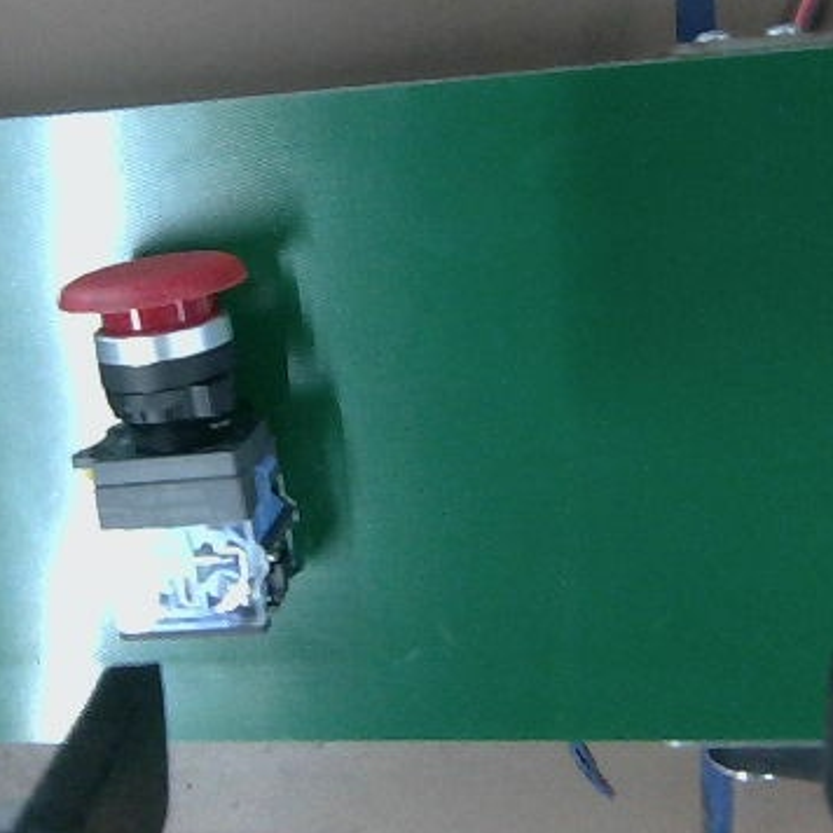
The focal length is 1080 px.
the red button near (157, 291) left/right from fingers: 2.5 in to the left
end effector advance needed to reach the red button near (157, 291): 2.7 in
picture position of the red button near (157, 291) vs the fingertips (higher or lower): higher
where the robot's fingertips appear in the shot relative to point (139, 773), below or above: above
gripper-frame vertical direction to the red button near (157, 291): up
